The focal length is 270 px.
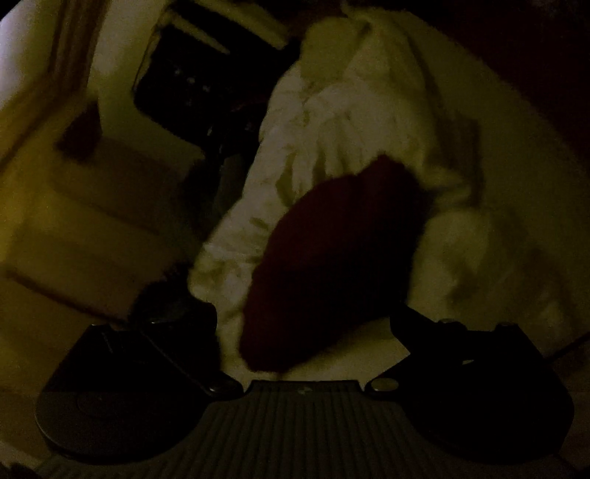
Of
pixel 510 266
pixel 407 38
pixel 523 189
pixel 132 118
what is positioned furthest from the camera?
pixel 132 118

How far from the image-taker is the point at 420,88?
14.99 inches

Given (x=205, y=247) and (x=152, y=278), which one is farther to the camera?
(x=152, y=278)

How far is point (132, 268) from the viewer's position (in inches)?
67.60

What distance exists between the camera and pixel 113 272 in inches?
63.33

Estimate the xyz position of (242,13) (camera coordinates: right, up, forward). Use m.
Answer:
(-0.388, 1.448, 1.295)

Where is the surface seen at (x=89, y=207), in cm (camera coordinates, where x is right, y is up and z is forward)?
(-163.6, 25.1, 163.6)

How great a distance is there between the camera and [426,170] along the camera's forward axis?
0.27m

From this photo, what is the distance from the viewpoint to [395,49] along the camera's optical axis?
17.84 inches

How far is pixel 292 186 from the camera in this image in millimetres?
506

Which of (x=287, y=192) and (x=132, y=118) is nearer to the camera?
(x=287, y=192)

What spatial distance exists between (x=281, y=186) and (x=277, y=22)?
162.0 centimetres

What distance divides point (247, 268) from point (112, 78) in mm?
2684

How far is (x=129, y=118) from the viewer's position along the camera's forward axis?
2.22 metres

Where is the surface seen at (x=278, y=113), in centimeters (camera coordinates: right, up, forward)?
(-7.6, 40.1, 80.9)

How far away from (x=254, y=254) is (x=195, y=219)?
0.43 meters

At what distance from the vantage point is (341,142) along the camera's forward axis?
0.40m

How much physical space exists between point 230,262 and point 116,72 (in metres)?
2.58

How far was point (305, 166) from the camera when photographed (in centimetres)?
46.1

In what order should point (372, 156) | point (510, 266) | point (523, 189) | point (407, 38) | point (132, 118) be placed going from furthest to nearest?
1. point (132, 118)
2. point (407, 38)
3. point (372, 156)
4. point (523, 189)
5. point (510, 266)

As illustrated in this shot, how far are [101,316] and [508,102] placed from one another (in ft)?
7.01

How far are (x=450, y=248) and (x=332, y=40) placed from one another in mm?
664

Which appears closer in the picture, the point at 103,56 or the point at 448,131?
the point at 448,131
